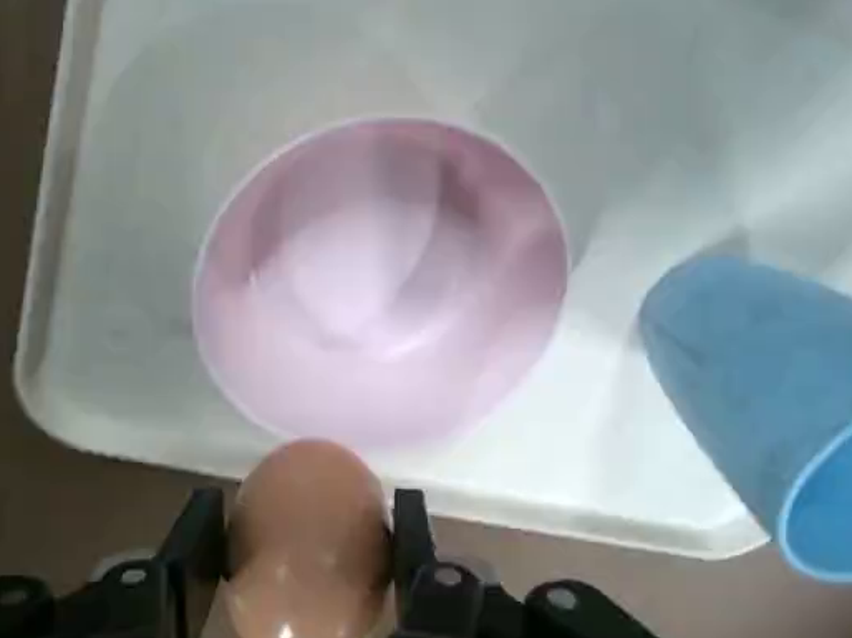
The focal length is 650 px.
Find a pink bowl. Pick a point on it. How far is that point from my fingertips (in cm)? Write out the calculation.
Where the fingertips would meet: at (310, 521), depth ≈ 15.6 cm
Pink bowl: at (382, 279), depth ≈ 24.3 cm
Ahead = object depth - fingertip depth = 24.3 - 15.6 = 8.7 cm
Right of the fingertips ≈ 2.2 cm
Down from the fingertips ≈ -6.3 cm
Distance = √(ahead² + right² + down²) = √(8.7² + 2.2² + (-6.3)²) = 11.0 cm
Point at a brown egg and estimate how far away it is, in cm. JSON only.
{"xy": [304, 547], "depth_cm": 13.7}
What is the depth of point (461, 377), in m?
0.26
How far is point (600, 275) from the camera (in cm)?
25.8
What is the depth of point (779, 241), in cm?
26.1
